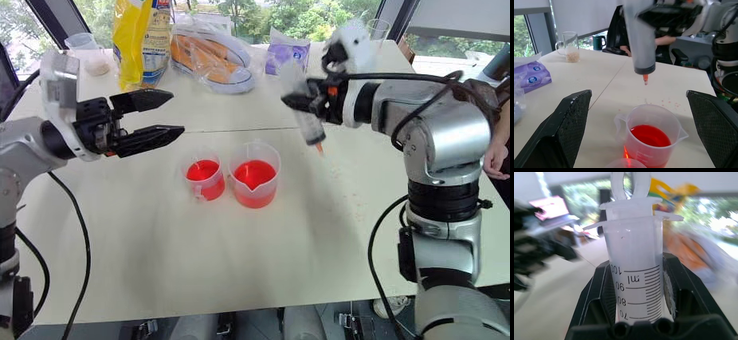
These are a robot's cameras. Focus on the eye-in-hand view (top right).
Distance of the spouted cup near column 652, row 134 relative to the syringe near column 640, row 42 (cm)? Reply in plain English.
Straight-line distance, the syringe near column 640, row 42 to the spouted cup near column 652, row 134: 17.7 centimeters.
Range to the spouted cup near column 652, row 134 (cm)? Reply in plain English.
The spouted cup near column 652, row 134 lies at roughly 27.0 centimeters from the camera.
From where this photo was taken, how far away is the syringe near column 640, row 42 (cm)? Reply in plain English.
The syringe near column 640, row 42 is at a depth of 20.5 centimeters.
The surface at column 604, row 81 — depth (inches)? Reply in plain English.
The camera sees the surface at column 604, row 81 at a depth of 20.0 inches.
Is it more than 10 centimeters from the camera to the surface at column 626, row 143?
yes
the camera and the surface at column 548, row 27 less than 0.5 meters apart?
no
